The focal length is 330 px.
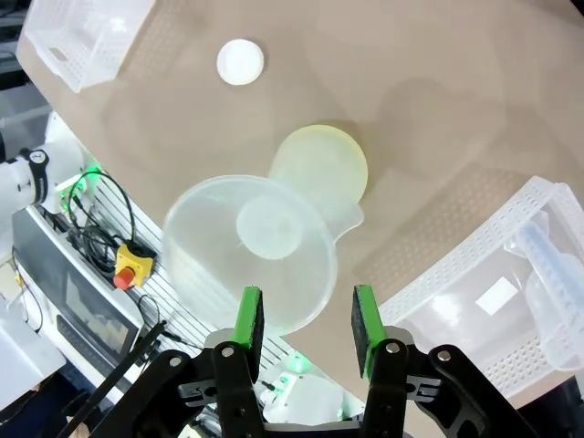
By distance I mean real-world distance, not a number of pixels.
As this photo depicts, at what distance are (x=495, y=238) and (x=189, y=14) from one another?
1.393 ft

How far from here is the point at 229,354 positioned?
100mm

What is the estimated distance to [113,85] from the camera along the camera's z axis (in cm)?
40.7

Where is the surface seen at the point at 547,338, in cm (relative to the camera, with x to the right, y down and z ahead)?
(24.4, 11.2, 23.9)

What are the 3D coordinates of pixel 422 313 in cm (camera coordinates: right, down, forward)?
(16.8, 11.8, 39.8)

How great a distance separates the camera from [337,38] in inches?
12.00

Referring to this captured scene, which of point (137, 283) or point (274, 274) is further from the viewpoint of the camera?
point (137, 283)

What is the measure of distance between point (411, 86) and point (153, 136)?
0.334 m

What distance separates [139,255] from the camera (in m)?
0.673

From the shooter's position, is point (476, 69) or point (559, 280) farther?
point (476, 69)

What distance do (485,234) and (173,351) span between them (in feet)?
1.036

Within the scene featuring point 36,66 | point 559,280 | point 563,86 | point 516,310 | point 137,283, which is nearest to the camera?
point 559,280

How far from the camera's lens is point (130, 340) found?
793mm

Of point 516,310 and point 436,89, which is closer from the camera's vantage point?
point 436,89

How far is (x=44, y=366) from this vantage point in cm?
77.7

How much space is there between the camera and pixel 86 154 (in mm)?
649

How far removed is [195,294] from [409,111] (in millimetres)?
266

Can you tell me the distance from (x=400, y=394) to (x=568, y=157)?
13.91 inches

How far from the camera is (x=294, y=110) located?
0.350m

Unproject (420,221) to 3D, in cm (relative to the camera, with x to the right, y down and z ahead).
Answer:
(14.2, -0.2, 35.5)

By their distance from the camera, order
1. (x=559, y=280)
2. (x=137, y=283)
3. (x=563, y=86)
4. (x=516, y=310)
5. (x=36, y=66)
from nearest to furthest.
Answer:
(x=559, y=280) → (x=563, y=86) → (x=516, y=310) → (x=36, y=66) → (x=137, y=283)

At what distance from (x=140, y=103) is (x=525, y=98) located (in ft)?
1.557

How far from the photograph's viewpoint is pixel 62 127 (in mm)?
640
